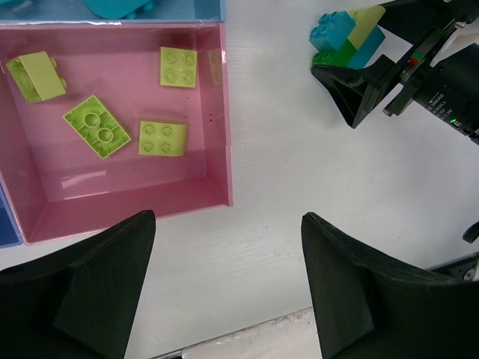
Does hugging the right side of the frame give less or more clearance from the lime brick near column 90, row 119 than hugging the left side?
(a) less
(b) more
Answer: (b) more
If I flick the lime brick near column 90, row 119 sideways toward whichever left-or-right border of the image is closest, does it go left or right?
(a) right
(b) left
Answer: (b) left
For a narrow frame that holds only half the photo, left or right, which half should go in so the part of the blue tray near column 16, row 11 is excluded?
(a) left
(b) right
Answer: (b) right
